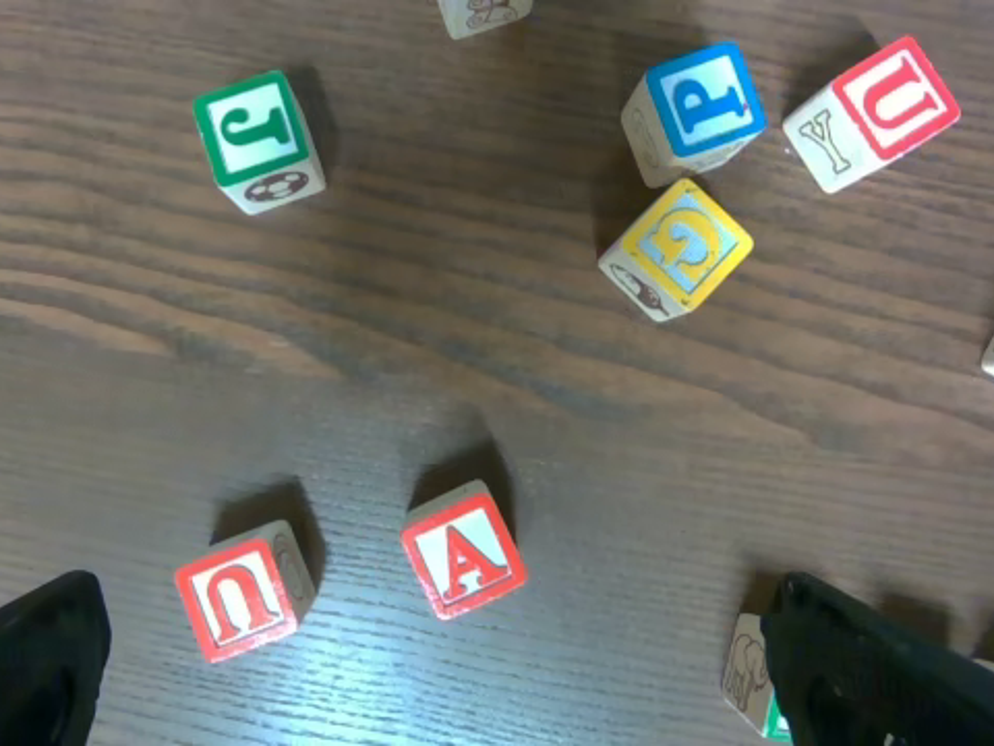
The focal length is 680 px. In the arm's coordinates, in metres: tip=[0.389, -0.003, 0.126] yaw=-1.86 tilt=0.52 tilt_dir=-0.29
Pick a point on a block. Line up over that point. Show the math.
Block: pixel (887, 104)
Spot straight below the gripper: (425, 508)
Offset right in the image ≈ 0.138 m
Offset up in the image ≈ 0.124 m
Image right, in the arm's axes = (cos(yaw), sin(yaw)) = (cos(-1.86), sin(-1.86)) = (-0.285, -0.958)
Image up, in the arm's axes = (-sin(yaw), cos(yaw)) = (0.958, -0.285)
Move = offset right * image right + offset up * image up = 0.138 * (-0.285, -0.958) + 0.124 * (0.958, -0.285) = (0.079, -0.168) m
New position = tip + move = (0.389, -0.003) + (0.079, -0.168) = (0.468, -0.171) m
Length of the move = sqrt(0.079^2 + (-0.168)^2) = 0.186 m
Lined up before the move (within 0.02 m)? 0.186 >= 0.02, so no
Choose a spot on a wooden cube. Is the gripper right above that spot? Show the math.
Wooden cube: pixel (247, 587)
Spot straight below the gripper: (425, 508)
Offset right in the image ≈ -0.053 m
Offset up in the image ≈ -0.023 m
Image right, in the arm's axes = (cos(yaw), sin(yaw)) = (cos(-1.86), sin(-1.86)) = (-0.285, -0.958)
Image up, in the arm's axes = (-sin(yaw), cos(yaw)) = (0.958, -0.285)
Move = offset right * image right + offset up * image up = -0.053 * (-0.285, -0.958) + (-0.023) * (0.958, -0.285) = (-0.007, 0.057) m
New position = tip + move = (0.389, -0.003) + (-0.007, 0.057) = (0.382, 0.054) m
Length of the move = sqrt((-0.007)^2 + 0.057^2) = 0.057 m
Lined up (within 0.02 m)? 0.057 >= 0.02, so no
